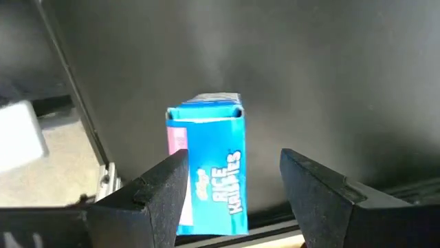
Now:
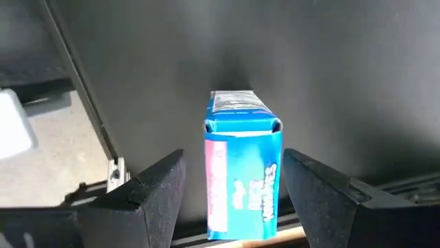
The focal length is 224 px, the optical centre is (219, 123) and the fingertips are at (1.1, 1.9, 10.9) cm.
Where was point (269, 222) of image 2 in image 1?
[238, 215]
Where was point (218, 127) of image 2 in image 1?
[180, 114]
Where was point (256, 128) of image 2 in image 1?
[217, 115]
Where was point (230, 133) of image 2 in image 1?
[190, 119]
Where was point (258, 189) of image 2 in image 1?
[221, 178]
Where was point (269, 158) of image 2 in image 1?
[230, 144]
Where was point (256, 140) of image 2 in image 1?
[216, 125]
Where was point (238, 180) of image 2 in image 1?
[200, 169]
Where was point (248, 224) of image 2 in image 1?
[215, 217]
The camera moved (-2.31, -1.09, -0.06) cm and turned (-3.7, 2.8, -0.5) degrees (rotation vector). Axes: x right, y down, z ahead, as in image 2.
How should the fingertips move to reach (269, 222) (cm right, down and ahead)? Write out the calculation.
In image 1: (238, 215)
Lens distortion: small
With the camera's turn undone = (238, 215) rotated by (3.7, -2.8, 0.5) degrees = (226, 198)
Shift in x = 226 − 269 = -43 px
Pixels from centre = 226 − 219 = 7 px
Depth = (focal length × move right − pixels from centre × move ahead) ÷ shift = (224 × (-2.31) − 7 × (-0.06)) ÷ (-43) = (-517.44 − (-0.42)) ÷ (-43) = -517.02 ÷ (-43) = 12.0 cm
Right of the camera = (x − centre x) × depth ÷ focal length = (269 − 219) × 12.0 ÷ 224 = 2.7 cm
Down from the camera = (y − centre y) × depth ÷ focal length = (222 − 123) × 12.0 ÷ 224 = 5.3 cm
From the fingertips = (right, down, depth) − fingertips = (2.7, 5.3, 12.0) − (1.1, 1.9, 10.9) = (1.6, 3.4, 1.1) cm
Between the fingers? no
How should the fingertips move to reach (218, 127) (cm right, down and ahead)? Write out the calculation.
In image 1: (180, 114)
Lens distortion: small
With the camera's turn undone = (180, 114) rotated by (3.7, -2.8, 0.5) degrees = (169, 99)
Shift in x = 169 − 218 = -49 px
Pixels from centre = 169 − 219 = -50 px
Depth = (focal length × move right − pixels from centre × move ahead) ÷ shift = (224 × (-2.31) − (-50) × (-0.06)) ÷ (-49) = (-517.44 − 3) ÷ (-49) = -520.44 ÷ (-49) = 10.6 cm
Right of the camera = (x − centre x) × depth ÷ focal length = (218 − 219) × 10.6 ÷ 224 = 0.0 cm
Down from the camera = (y − centre y) × depth ÷ focal length = (127 − 123) × 10.6 ÷ 224 = 0.2 cm
From the fingertips = (right, down, depth) − fingertips = (0.0, 0.2, 10.6) − (1.1, 1.9, 10.9) = (-1.1, -1.7, -0.3) cm
Between the fingers? maybe
